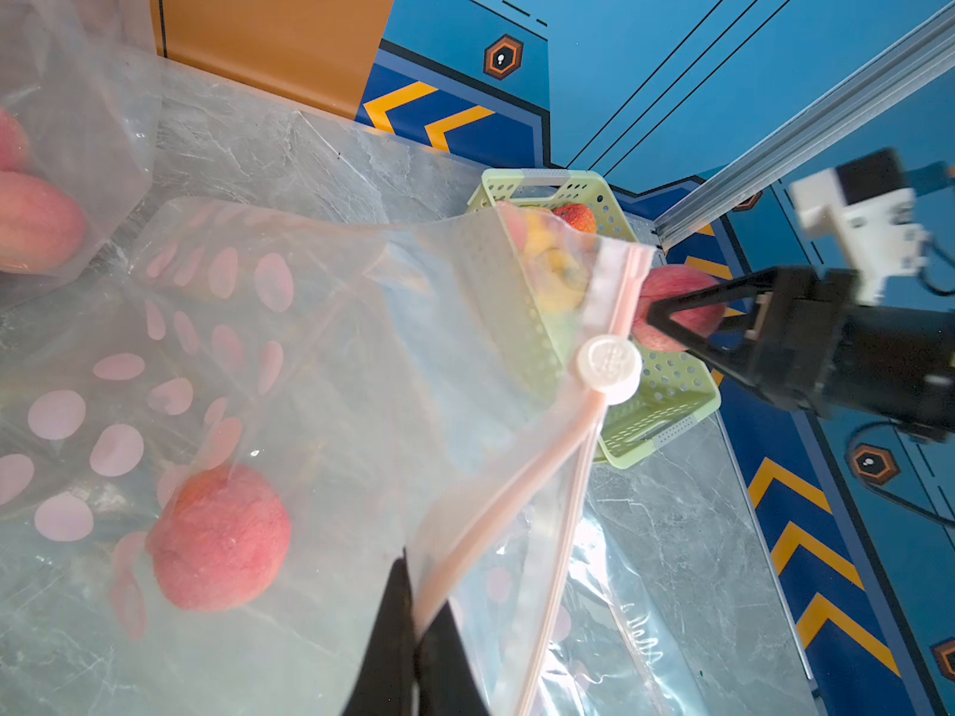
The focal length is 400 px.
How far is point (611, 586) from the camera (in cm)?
39.6
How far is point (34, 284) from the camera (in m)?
0.28
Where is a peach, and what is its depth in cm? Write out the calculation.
Position in the image: (14, 219)
Edges: (3, 269), (24, 174)
Size in the image = sqrt((24 - 3)^2 + (269 - 174)^2) = 97 px
True size ≈ 5.9 cm
Depth = focal length * true size / size in the image = 400 * 5.9 / 97 = 24.3 cm
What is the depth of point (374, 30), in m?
0.41
